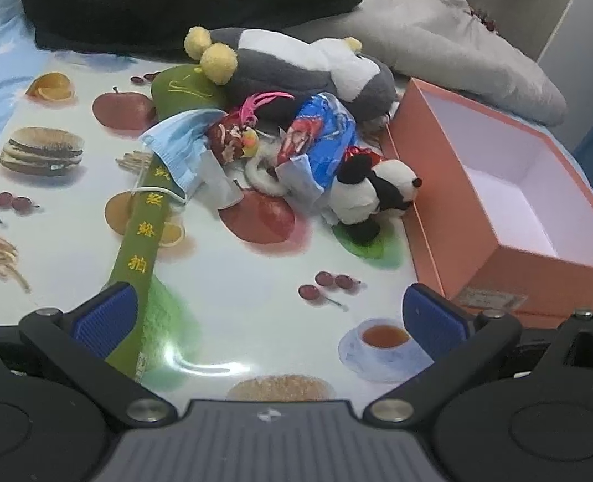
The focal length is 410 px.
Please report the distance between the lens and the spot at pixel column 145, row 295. 31.5 centimeters
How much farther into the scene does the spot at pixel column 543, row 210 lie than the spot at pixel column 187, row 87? 16.5 centimeters
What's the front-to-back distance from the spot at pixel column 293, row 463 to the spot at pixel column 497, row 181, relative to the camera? 63.9 centimeters
